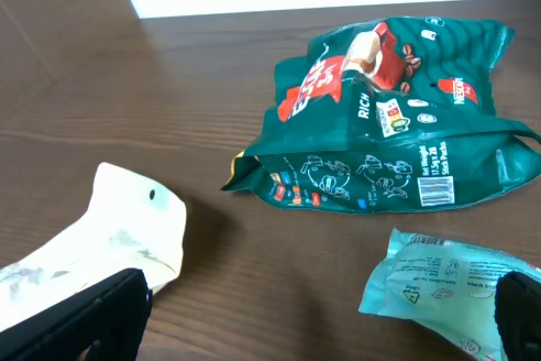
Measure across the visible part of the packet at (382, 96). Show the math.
Actual size ≈ 16.3 cm
Edge pixels: (380, 20), (387, 211)
Size in pixels = √((387 − 380)² + (211 − 20)²) = 191 px
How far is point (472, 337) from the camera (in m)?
0.191
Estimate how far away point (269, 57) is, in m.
0.493
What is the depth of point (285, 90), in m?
0.387
